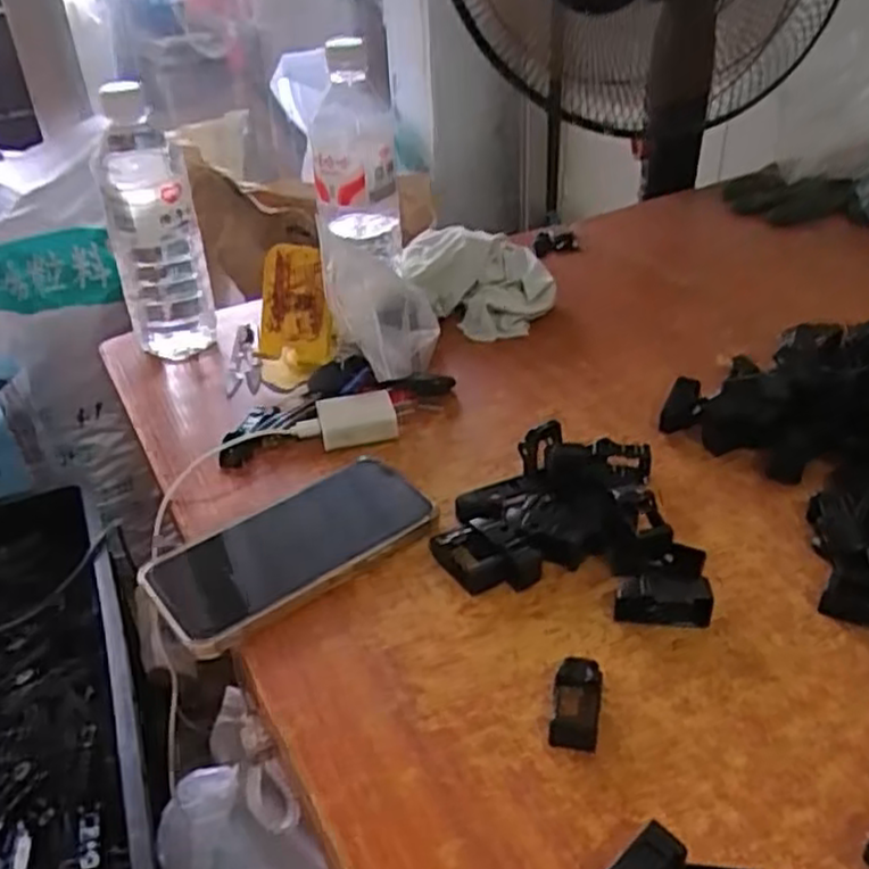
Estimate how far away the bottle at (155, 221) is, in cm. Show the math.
Edges: (120, 81), (183, 360)
True span ≈ 22.8 cm
Apparent span = √((183 - 120)² + (360 - 81)²) = 286 px
Focal length ≈ 850 px
Distance = focal length · true span / apparent span = 850 · 22.8 / 286 = 67.8 cm
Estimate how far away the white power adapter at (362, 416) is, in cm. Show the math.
Edges: (320, 427), (396, 414)
True span ≈ 5.5 cm
Apparent span = √((396 - 320)² + (427 - 414)²) = 77 px
Distance = focal length · true span / apparent span = 850 · 5.5 / 77 = 60.7 cm
